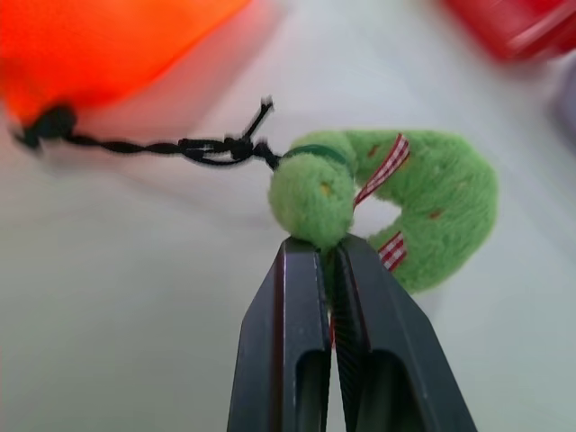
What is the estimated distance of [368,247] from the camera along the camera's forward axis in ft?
0.276

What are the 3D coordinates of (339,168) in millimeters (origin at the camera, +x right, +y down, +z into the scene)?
(16, -13, 98)

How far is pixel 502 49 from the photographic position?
0.325 metres

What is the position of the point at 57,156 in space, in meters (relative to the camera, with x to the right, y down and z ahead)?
(-0.080, -0.021, 0.125)

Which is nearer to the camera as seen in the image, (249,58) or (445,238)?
(445,238)

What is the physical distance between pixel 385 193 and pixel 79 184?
0.349 ft

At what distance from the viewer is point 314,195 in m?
0.087

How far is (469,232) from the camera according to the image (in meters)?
0.108

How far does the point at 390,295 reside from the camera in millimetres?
68

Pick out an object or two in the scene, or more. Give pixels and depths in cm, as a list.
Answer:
- green fuzzy ball (316, 203): 8.6 cm

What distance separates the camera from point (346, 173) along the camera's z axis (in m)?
0.100

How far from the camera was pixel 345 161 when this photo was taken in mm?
103

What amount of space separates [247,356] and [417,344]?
0.096ft

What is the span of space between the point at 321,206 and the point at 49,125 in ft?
0.349

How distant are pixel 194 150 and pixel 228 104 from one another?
0.038 m

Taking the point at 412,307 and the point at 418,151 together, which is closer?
the point at 412,307

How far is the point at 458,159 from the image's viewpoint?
4.29 inches

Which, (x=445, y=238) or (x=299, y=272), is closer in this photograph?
(x=299, y=272)
